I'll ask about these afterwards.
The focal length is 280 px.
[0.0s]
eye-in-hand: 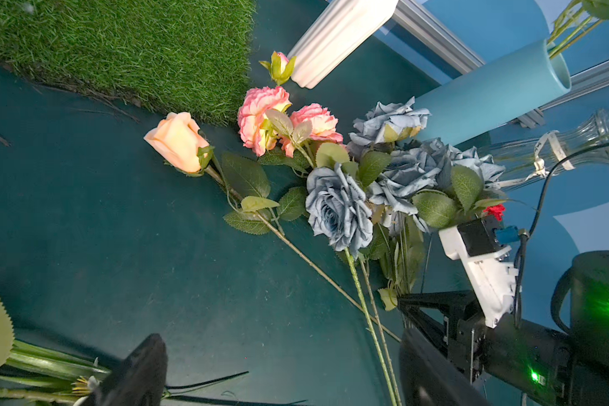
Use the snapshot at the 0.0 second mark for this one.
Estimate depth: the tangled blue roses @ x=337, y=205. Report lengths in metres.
0.29
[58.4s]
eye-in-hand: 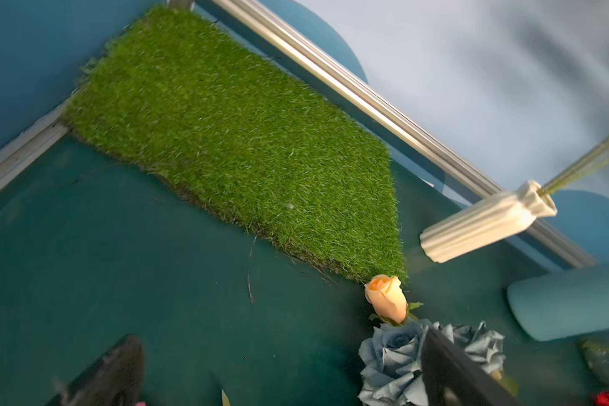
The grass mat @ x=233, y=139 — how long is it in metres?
0.47
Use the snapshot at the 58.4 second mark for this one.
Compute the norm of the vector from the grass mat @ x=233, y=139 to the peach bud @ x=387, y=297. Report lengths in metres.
0.26
